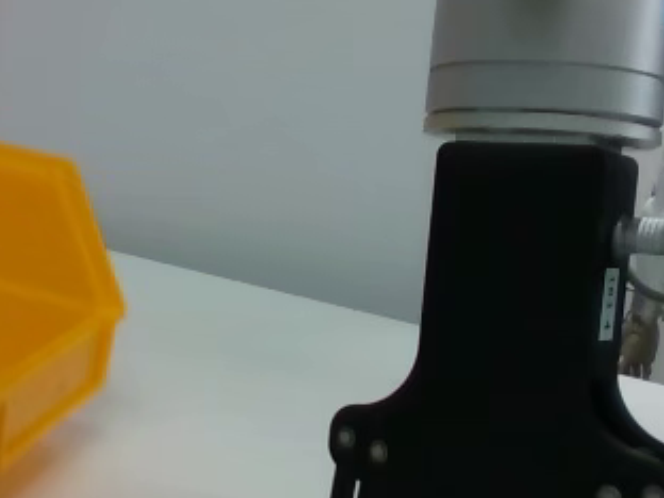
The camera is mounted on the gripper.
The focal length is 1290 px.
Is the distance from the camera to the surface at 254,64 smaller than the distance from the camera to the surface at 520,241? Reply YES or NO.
NO

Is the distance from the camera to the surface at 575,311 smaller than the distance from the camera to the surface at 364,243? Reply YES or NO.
YES

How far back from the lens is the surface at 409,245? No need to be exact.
92 centimetres

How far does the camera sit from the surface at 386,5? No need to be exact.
89 centimetres

